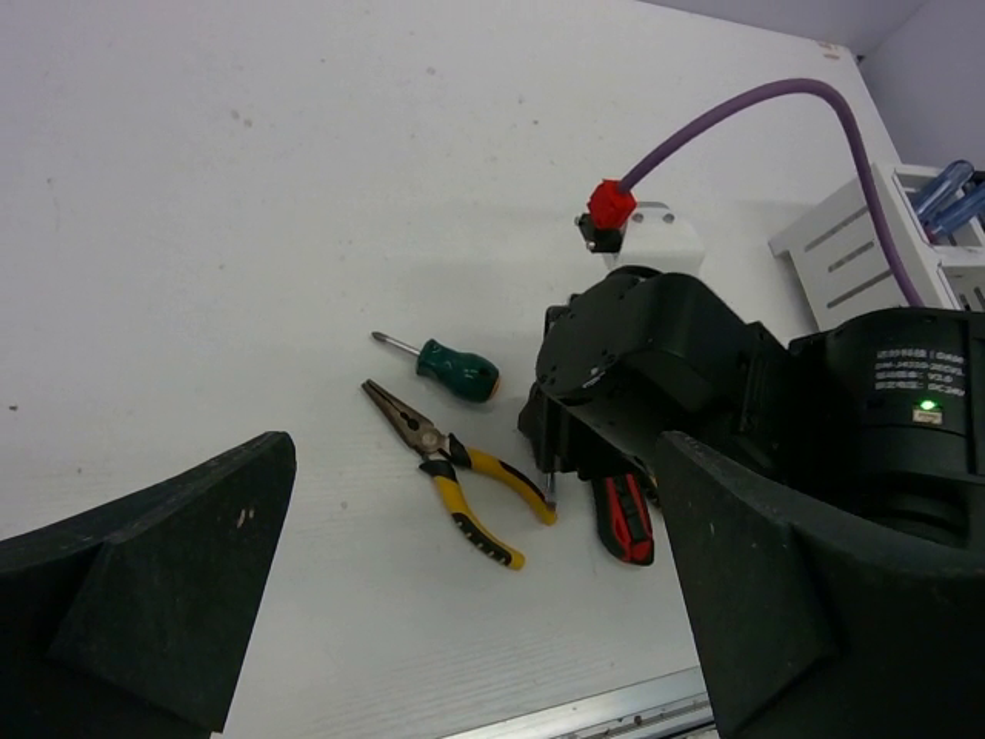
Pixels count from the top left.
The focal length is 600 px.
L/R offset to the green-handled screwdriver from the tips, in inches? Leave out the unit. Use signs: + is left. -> 0.5
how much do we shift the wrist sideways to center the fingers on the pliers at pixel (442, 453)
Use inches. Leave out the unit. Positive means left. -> 1.2
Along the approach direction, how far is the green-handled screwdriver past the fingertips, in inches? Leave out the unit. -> 7.3
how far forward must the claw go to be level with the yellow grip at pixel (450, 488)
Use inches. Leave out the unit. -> 4.6
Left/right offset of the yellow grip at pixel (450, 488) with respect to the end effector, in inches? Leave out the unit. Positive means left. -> 1.0
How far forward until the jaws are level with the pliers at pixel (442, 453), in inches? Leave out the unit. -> 5.5
